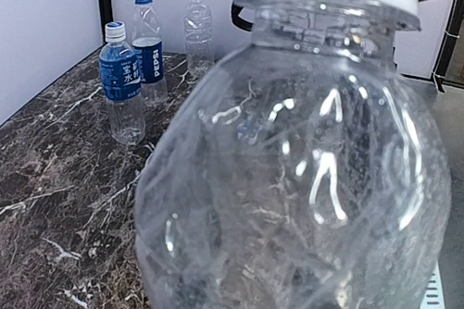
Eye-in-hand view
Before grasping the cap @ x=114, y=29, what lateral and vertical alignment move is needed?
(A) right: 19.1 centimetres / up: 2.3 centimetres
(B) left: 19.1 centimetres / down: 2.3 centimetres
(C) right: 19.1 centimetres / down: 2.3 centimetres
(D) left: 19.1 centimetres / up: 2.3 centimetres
D

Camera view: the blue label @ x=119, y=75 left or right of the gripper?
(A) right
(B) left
B

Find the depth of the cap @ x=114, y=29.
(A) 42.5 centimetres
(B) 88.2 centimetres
A

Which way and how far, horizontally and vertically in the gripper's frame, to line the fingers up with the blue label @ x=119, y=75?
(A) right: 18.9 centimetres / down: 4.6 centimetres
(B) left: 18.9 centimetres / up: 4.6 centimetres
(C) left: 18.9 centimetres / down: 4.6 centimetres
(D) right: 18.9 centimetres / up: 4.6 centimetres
C

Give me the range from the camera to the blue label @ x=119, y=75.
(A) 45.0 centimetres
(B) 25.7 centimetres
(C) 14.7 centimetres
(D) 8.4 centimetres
A

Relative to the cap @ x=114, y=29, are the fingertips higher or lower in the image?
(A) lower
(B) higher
A

